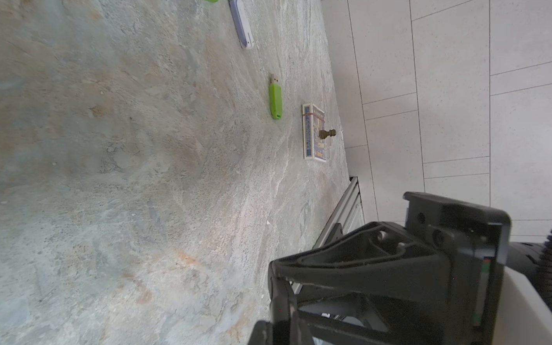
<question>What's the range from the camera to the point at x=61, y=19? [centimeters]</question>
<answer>15.7 cm</answer>
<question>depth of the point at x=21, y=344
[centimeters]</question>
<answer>13.0 cm</answer>
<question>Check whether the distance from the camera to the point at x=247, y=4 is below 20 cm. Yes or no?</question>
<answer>No</answer>
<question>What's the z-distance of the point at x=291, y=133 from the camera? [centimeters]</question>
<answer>39.9 cm</answer>
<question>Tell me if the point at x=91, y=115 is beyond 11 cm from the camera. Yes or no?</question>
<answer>Yes</answer>
